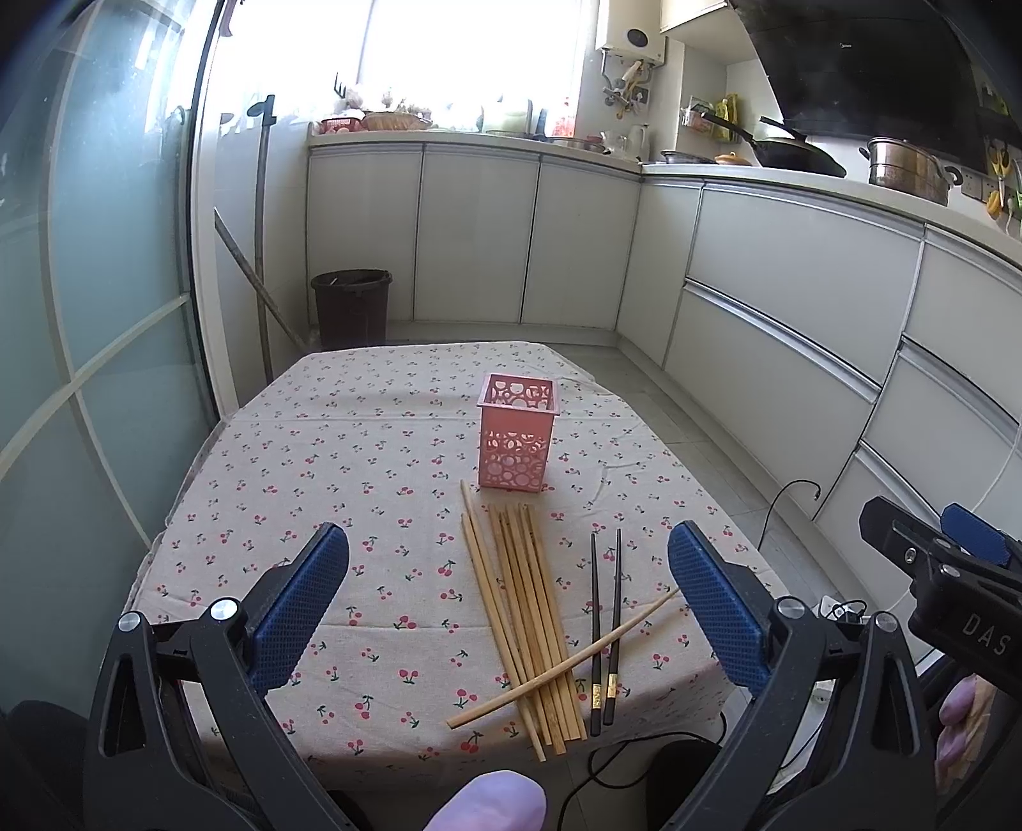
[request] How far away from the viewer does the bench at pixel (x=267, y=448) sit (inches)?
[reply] It's roughly 17 inches from the lens.
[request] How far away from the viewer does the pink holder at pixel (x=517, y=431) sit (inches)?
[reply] Looks like 15 inches.
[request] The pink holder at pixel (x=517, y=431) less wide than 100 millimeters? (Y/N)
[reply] Y
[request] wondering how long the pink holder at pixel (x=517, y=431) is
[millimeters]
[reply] Roughly 123 millimeters at its longest.
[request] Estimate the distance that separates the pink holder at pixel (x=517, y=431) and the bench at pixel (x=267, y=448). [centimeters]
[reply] approx 31 centimeters
